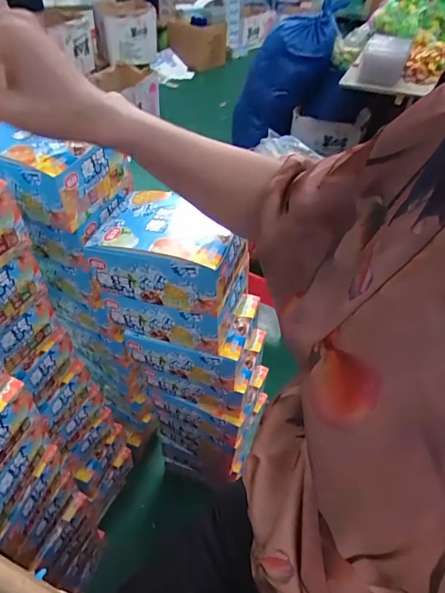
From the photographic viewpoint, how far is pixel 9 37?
0.262 meters

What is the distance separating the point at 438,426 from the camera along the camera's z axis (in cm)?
18.6

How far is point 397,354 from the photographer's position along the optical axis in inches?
7.93

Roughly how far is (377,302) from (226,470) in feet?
2.642

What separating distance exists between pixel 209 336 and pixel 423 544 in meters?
0.427

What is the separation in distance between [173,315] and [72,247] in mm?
189

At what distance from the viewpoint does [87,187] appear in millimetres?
553

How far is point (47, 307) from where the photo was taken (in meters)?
0.572

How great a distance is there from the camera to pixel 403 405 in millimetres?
199

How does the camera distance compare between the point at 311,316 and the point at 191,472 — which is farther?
the point at 191,472

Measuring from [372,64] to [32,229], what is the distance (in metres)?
1.382

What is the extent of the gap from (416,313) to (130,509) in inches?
39.00

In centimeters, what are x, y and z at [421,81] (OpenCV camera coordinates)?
(68.3, -74.6, 161.2)

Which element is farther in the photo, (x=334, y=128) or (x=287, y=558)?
(x=334, y=128)

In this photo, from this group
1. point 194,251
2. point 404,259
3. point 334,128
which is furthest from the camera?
point 334,128

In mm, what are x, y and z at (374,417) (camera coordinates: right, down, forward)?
(77, 65, 212)

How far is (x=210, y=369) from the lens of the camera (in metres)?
0.648

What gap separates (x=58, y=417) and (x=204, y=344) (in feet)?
0.965

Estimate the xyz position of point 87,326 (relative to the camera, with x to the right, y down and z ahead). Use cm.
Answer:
(-27.3, 6.3, 75.1)

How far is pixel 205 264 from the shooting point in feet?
1.655

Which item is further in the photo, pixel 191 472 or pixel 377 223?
pixel 191 472

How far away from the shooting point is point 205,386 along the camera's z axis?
27.30 inches

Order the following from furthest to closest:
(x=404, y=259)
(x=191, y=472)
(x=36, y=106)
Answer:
(x=191, y=472) > (x=36, y=106) > (x=404, y=259)
